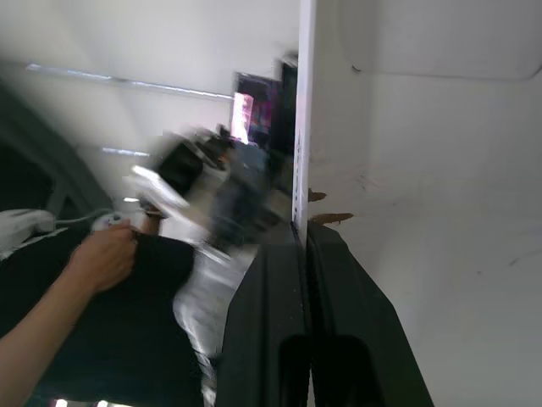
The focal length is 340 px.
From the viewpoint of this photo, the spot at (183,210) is 0.218 m away.
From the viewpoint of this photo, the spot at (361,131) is 0.111 m away.
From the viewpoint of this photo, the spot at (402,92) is 0.113 m away.
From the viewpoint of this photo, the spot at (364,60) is 0.110 m away.
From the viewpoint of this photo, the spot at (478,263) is 0.119 m away.
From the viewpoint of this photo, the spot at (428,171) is 0.115 m away.
